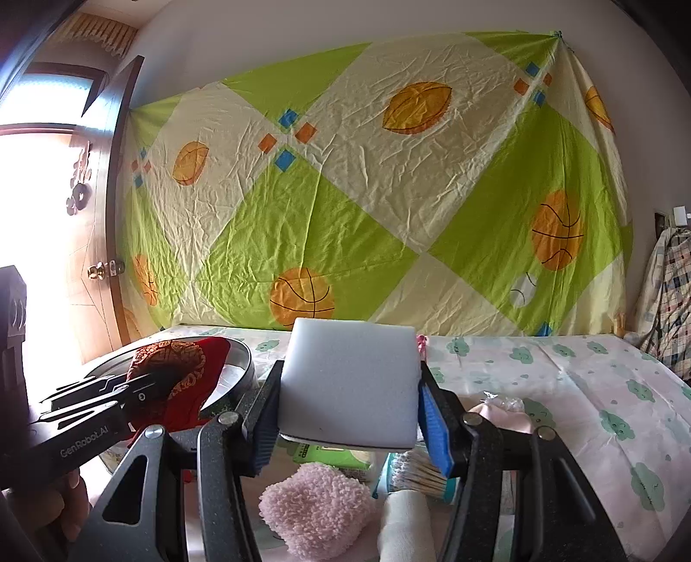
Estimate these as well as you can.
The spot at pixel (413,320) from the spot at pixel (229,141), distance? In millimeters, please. 586mm
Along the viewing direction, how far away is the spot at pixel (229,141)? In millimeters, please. 500mm
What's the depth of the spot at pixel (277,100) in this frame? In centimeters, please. 45.3cm
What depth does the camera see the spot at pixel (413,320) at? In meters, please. 0.525m
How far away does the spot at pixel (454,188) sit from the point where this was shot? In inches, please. 16.6in
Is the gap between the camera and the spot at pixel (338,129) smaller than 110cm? yes
